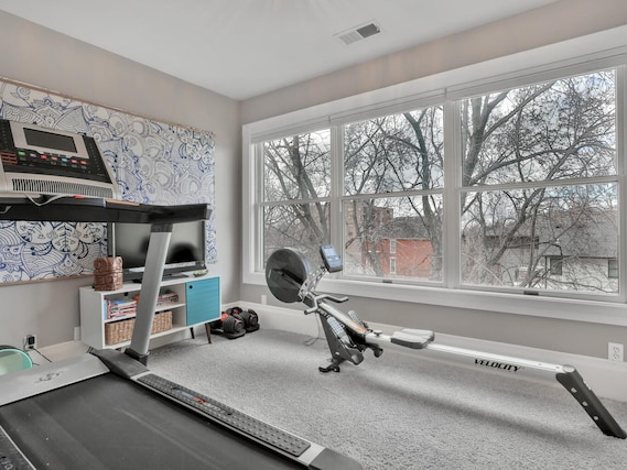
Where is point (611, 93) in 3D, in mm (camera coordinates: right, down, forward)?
(2122, -1014, 2611)

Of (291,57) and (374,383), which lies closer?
(374,383)

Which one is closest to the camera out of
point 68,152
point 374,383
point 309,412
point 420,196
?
point 68,152

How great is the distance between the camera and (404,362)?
313 cm

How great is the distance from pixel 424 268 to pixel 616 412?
1.59 metres

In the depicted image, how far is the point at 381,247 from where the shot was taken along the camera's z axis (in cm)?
362

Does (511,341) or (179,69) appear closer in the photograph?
(511,341)

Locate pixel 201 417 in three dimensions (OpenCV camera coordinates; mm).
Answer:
(-476, 774, 1507)

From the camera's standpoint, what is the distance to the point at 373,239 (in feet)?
12.1

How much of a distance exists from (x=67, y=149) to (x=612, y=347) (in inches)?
135

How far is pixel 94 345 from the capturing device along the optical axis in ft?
9.46

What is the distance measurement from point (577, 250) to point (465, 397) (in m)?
1.39

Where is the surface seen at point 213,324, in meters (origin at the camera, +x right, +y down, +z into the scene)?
(-1.14, 1.01, 4.05)

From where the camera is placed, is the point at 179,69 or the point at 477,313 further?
the point at 179,69

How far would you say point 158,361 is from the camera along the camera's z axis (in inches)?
124

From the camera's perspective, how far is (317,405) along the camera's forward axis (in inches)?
92.5

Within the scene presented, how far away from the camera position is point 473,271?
10.3ft

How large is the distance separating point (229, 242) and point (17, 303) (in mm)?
2161

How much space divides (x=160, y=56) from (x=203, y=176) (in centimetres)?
125

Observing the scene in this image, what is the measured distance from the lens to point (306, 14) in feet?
9.19

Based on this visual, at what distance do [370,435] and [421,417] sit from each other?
0.39 metres

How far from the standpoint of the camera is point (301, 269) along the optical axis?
122 inches

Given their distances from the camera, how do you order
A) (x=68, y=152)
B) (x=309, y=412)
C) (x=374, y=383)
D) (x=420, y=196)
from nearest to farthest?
1. (x=68, y=152)
2. (x=309, y=412)
3. (x=374, y=383)
4. (x=420, y=196)
